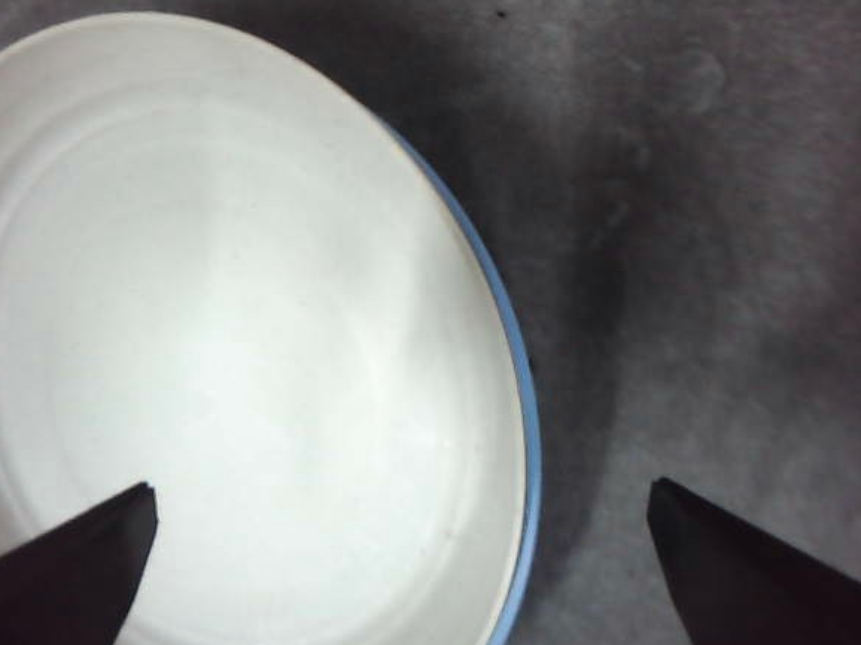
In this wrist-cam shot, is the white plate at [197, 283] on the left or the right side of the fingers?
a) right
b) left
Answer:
b)
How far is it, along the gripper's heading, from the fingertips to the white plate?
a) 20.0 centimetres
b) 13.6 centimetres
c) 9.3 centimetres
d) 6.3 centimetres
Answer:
c)
